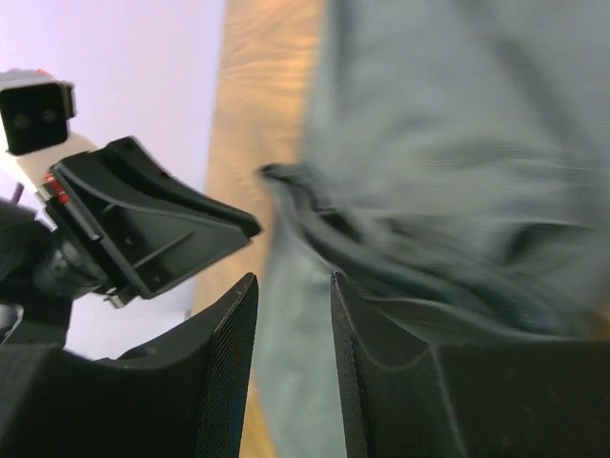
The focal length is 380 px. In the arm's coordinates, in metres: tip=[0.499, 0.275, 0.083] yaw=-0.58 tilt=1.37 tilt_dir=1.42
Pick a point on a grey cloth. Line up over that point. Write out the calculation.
Grey cloth: pixel (458, 123)
Spot straight below the gripper: (408, 284)
Offset right in the picture ~ 0.041 m
Offset up in the picture ~ 0.062 m
Picture right, in the arm's axes = (cos(yaw), sin(yaw)) = (cos(-0.58), sin(-0.58)) = (0.836, -0.548)
Picture up, in the arm's axes = (-sin(yaw), cos(yaw)) = (0.548, 0.836)
Move = offset right * picture right + offset up * picture up = 0.041 * (0.836, -0.548) + 0.062 * (0.548, 0.836) = (0.068, 0.029) m
New position = tip + move = (0.499, 0.275) + (0.068, 0.029) = (0.567, 0.304) m
Distance to move = sqrt(0.068**2 + 0.029**2) = 0.074 m
Lined up already (within 0.02 m)? 0.074 >= 0.02, so no
